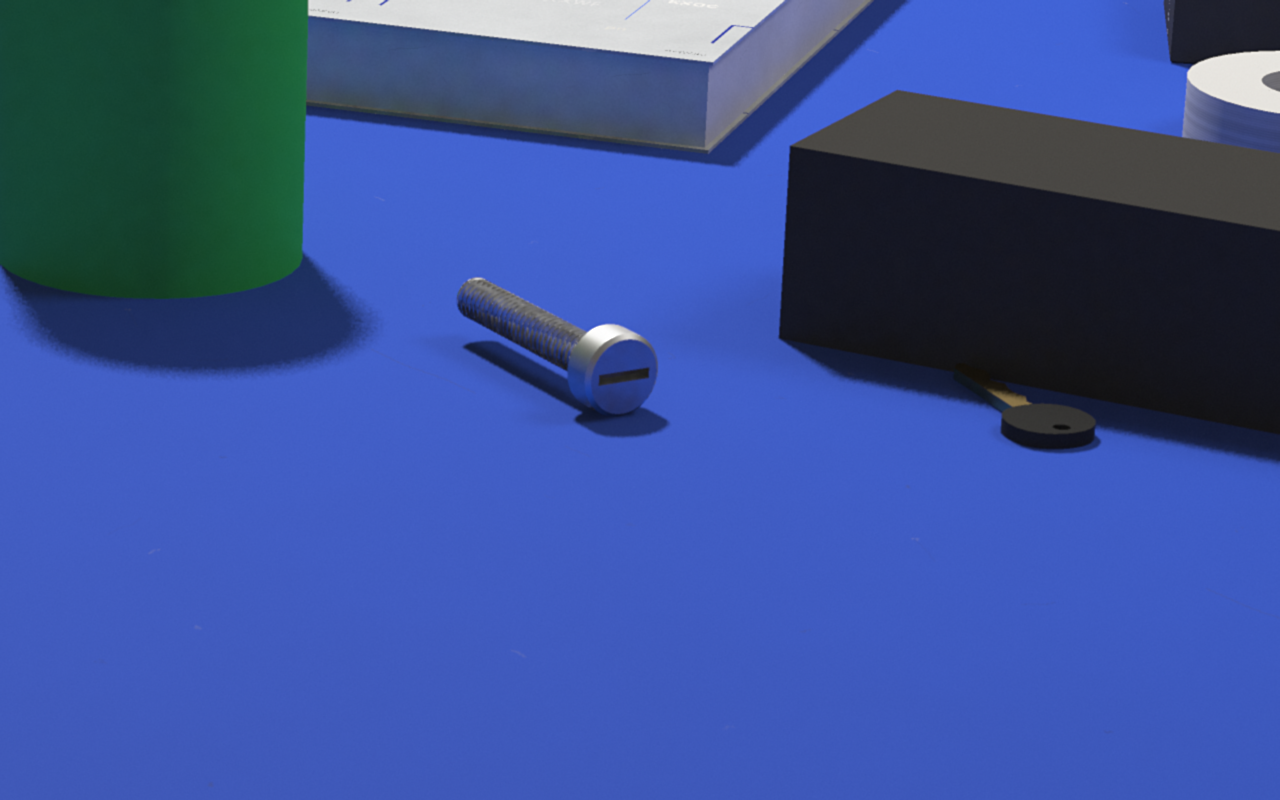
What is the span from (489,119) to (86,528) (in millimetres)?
330

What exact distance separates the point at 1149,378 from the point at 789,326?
88 mm

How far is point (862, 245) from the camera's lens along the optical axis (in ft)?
3.537

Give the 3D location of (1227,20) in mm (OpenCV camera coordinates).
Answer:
(167, -108, 1353)

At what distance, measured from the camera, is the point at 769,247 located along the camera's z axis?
116.4 cm

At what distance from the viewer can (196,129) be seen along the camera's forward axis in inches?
42.94

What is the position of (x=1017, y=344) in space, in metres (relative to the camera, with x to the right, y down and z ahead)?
(0.085, -0.012, 1.067)

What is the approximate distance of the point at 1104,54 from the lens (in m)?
1.365

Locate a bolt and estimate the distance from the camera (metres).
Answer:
(589, 360), 1.027 metres

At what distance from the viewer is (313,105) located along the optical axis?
1271 millimetres

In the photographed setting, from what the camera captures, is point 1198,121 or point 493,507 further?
point 1198,121

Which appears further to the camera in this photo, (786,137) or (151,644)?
(786,137)

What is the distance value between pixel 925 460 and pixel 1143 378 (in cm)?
6.6

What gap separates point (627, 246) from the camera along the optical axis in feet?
3.803

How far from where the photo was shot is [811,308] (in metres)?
1.088

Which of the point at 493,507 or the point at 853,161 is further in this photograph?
the point at 853,161

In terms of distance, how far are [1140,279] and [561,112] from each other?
0.813ft

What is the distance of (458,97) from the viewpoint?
126.0 centimetres
